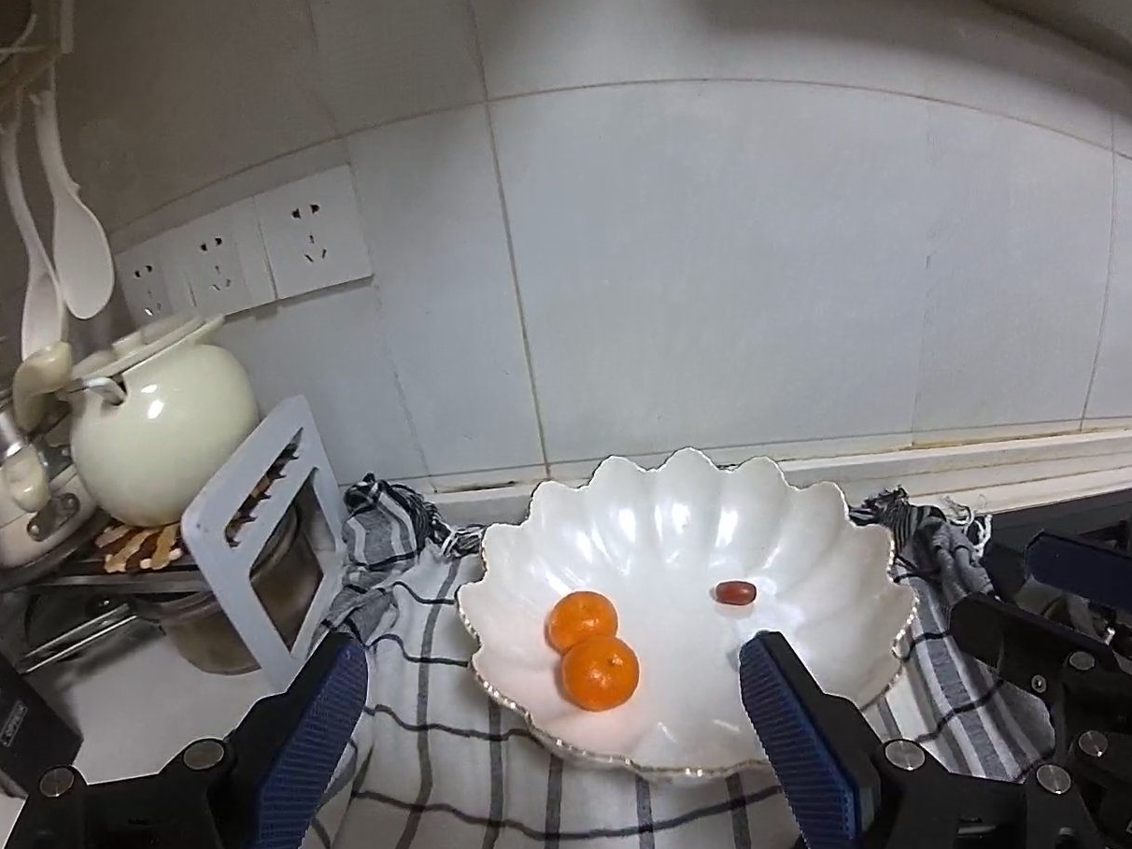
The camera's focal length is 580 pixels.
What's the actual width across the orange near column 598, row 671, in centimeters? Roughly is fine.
About 5 cm
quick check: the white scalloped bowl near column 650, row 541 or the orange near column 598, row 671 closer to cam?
The orange
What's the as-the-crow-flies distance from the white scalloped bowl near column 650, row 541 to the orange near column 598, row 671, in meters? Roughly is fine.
About 0.15 m
